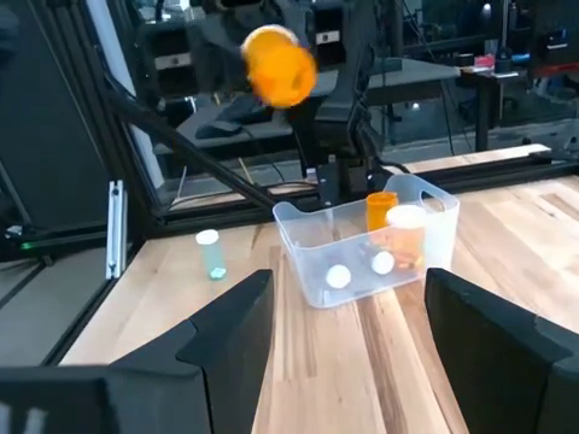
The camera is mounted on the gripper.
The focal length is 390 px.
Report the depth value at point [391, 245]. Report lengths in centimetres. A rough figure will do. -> Point [391, 245] appears at a camera distance of 40 cm.
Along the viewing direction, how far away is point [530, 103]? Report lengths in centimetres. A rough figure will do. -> The range from the camera to point [530, 103] is 321 cm.
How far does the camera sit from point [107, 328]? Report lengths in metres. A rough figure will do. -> The range from the camera to point [107, 328] is 0.46 m.
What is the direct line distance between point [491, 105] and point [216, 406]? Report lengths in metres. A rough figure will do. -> Taking depth into account, point [491, 105] and point [216, 406] are 3.01 m apart.
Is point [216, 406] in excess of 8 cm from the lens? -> No
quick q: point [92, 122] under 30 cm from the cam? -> No
